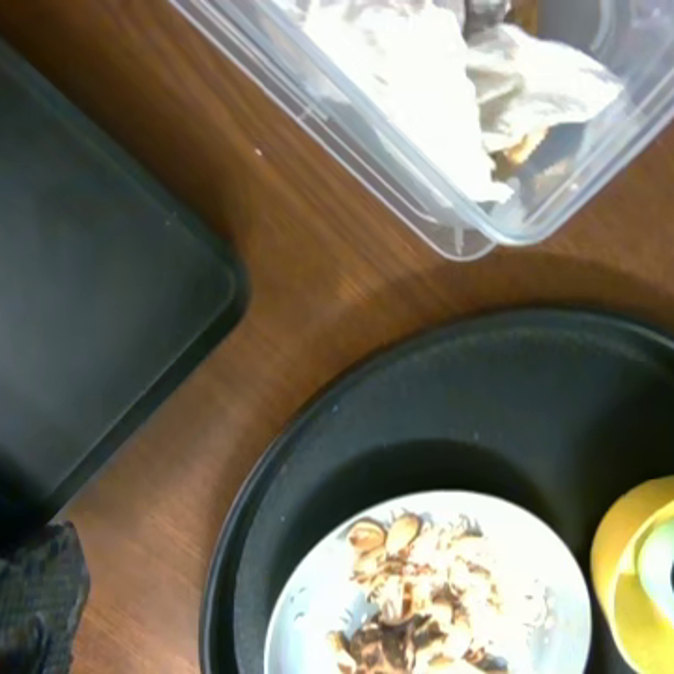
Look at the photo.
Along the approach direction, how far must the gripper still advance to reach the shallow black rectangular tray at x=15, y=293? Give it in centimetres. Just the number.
20.3

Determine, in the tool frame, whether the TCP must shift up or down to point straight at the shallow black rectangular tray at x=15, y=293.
down

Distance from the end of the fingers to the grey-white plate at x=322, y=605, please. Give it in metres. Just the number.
0.266

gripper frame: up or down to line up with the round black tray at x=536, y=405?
down

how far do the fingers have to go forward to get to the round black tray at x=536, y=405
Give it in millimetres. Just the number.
225

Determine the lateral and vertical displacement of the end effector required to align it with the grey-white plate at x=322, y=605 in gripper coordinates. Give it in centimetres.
3.5 left, then 20.6 down

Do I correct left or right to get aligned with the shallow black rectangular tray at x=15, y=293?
left

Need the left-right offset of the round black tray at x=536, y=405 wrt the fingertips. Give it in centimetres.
8.6 right

